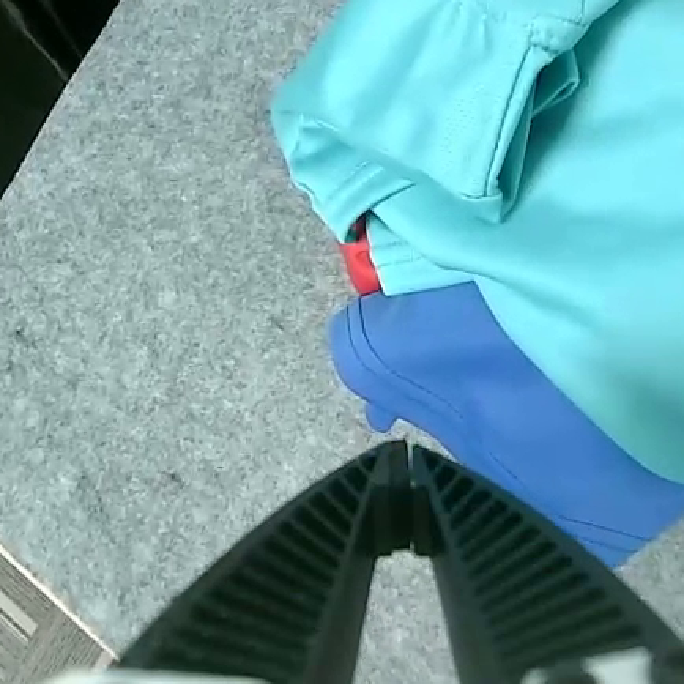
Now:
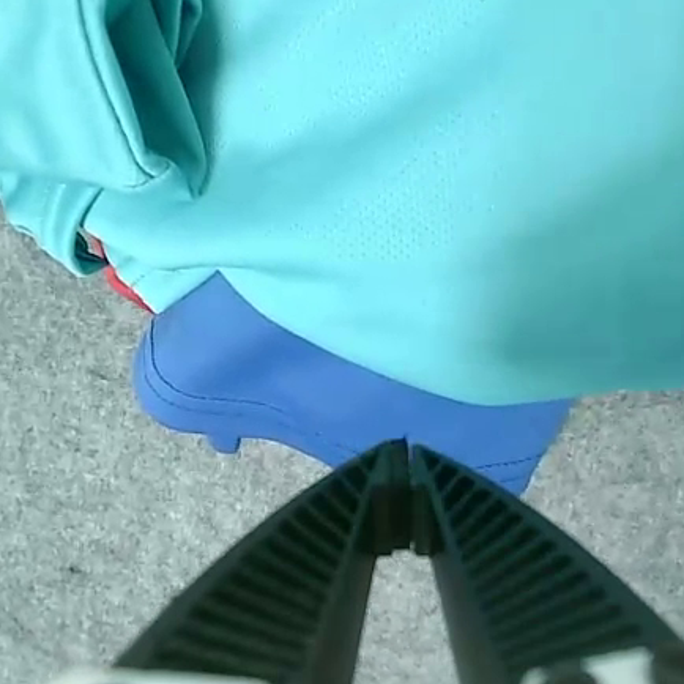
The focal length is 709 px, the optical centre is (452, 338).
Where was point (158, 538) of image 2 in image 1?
[263, 480]
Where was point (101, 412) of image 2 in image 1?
[265, 355]
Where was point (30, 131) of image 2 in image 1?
[413, 127]
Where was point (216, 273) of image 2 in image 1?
[471, 282]
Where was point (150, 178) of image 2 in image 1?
[484, 196]
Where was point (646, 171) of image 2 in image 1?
out of view
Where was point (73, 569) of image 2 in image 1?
[174, 477]
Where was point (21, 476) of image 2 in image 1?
[168, 380]
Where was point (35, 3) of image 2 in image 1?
[479, 46]
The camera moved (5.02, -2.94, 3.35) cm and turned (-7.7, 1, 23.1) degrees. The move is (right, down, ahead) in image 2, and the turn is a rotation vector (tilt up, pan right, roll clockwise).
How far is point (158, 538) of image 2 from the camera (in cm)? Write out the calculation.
Match in image 1: (263, 480)
Lens distortion: small
With the camera's turn undone = (263, 480) rotated by (7.7, -1, -23.1) degrees = (306, 449)
Parallax in x = 306 - 158 = 148 px
Pixels from centre = 306 - 452 = -146 px
Depth = (focal length * move right - pixels from centre * move ahead) / parallax = (709 * 5.02 - (-146) * 3.35) / 148 = (3559.18 - (-489.1)) / 148 = 4048.28 / 148 = 27.4 cm
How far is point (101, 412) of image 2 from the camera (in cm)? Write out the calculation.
Match in image 1: (265, 355)
Lens distortion: small
With the camera's turn undone = (265, 355) rotated by (7.7, -1, -23.1) degrees = (255, 337)
Parallax in x = 255 - 101 = 154 px
Pixels from centre = 255 - 452 = -197 px
Depth = (focal length * move right - pixels from centre * move ahead) / parallax = (709 * 5.02 - (-197) * 3.35) / 154 = (3559.18 - (-659.95)) / 154 = 4219.13 / 154 = 27.4 cm
